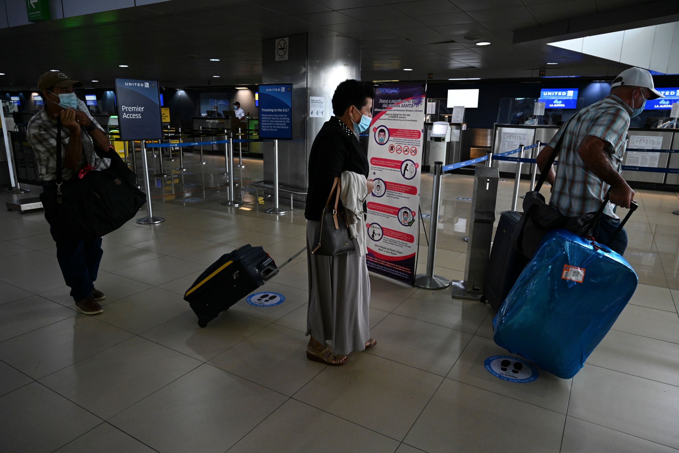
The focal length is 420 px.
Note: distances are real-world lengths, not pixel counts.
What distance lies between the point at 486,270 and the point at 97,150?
3.18 m

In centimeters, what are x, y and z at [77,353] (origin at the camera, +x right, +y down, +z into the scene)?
(-166, 80, 268)

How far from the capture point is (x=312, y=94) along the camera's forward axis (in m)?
6.89

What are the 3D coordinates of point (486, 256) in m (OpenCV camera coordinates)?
(1.24, 0.25, 3.57)

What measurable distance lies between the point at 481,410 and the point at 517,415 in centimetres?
17

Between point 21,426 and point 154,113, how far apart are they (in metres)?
4.62

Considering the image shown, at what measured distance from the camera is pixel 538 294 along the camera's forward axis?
2.30m

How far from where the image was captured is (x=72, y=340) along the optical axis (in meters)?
2.83

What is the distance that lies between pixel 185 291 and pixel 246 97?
56.3ft

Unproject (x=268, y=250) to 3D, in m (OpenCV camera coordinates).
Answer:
(-0.81, 0.27, 4.84)

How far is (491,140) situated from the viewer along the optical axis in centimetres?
1356

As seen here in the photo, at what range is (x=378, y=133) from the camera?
3.75m

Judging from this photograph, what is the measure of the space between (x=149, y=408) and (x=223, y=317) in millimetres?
1063

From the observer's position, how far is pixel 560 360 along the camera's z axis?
2.34m

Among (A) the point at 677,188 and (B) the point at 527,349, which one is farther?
(A) the point at 677,188

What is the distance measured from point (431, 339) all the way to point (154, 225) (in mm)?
4440

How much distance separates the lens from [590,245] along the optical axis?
222 centimetres

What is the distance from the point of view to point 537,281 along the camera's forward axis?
90.7 inches

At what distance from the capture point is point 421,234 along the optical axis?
571 centimetres

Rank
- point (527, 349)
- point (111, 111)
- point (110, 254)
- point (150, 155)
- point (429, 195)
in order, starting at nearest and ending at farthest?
point (527, 349) < point (110, 254) < point (429, 195) < point (150, 155) < point (111, 111)

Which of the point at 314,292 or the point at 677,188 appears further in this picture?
the point at 677,188

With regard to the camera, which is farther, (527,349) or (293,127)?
(293,127)

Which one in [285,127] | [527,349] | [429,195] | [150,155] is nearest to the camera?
[527,349]
